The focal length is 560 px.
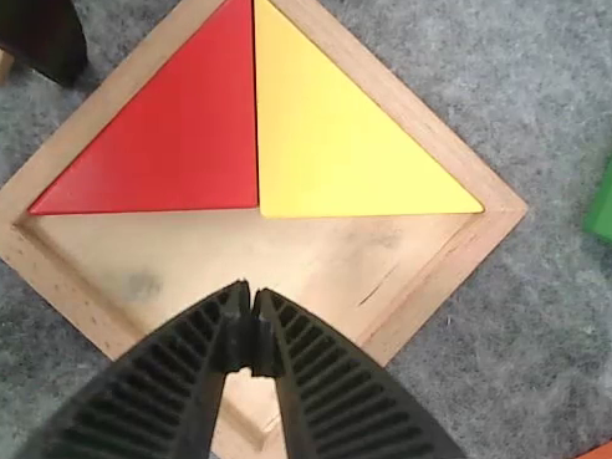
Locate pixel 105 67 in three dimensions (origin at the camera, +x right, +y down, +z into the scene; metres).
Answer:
(-0.063, -0.051, 0.175)

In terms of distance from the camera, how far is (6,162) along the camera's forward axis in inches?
6.84

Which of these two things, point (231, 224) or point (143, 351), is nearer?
point (143, 351)

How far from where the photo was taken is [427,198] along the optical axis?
0.175m

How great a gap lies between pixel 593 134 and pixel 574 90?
0.016 meters

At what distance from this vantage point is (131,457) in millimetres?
82

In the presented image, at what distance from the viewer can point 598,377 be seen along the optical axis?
0.189m

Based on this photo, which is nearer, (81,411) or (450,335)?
(81,411)

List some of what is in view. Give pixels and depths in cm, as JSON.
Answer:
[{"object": "yellow triangle", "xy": [331, 138], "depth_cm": 17.1}, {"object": "red triangle", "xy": [182, 146], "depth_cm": 16.9}]

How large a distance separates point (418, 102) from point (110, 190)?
9.8 centimetres

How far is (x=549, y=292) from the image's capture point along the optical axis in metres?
0.187

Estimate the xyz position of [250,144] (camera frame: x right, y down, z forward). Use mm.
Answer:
(-17, -26, 170)

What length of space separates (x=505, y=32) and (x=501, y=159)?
0.136 ft

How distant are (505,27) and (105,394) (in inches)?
6.42

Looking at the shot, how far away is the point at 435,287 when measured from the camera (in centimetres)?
17.6

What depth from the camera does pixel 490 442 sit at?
0.615ft

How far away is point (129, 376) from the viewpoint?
96 mm

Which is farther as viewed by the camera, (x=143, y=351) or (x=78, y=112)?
(x=78, y=112)
